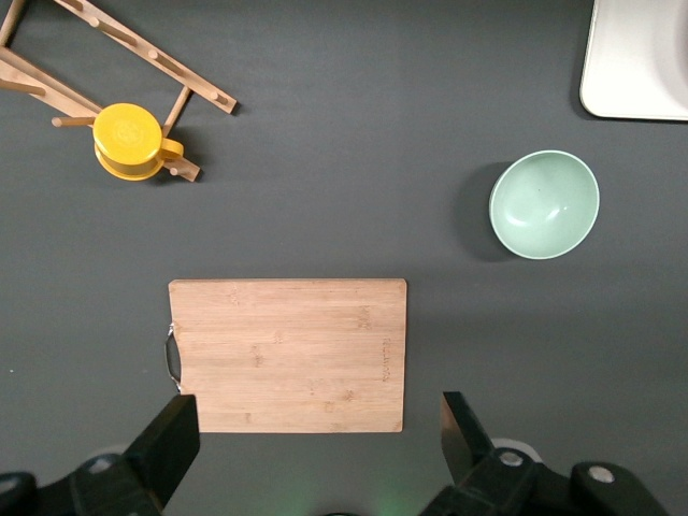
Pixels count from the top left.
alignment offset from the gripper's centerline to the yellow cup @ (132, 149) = left 9 in / up 6 in
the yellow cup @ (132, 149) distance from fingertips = 16 in
